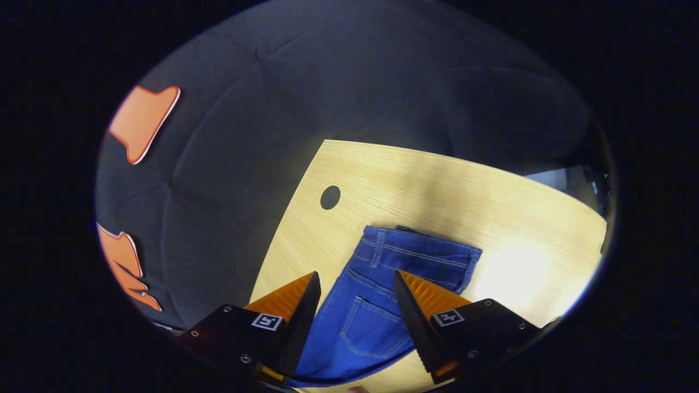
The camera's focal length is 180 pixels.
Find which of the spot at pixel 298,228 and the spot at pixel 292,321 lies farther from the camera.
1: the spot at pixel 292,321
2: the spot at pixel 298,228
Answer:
2
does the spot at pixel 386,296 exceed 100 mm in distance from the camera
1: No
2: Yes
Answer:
2
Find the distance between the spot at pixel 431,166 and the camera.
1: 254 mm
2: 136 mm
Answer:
1
